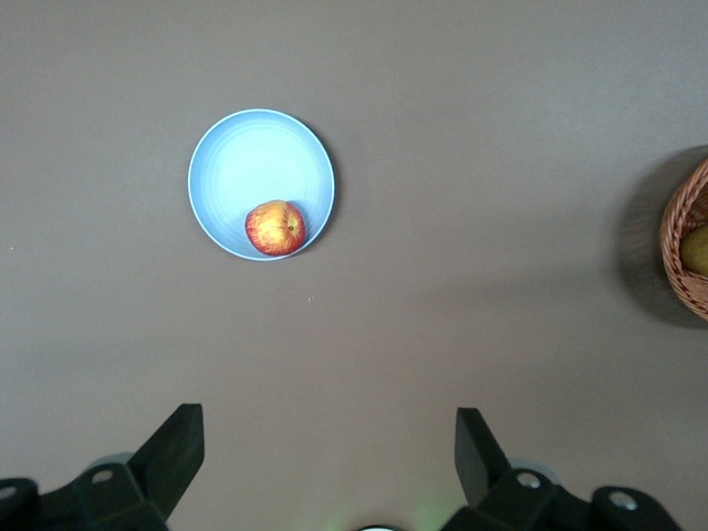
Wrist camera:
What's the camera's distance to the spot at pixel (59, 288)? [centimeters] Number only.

64.6

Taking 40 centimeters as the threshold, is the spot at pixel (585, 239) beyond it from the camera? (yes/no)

Yes.

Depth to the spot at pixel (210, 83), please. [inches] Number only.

22.6

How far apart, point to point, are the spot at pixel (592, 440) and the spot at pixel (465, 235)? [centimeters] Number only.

36.8

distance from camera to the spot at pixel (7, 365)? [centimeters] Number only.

67.6

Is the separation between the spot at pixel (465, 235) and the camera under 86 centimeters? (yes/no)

Yes.

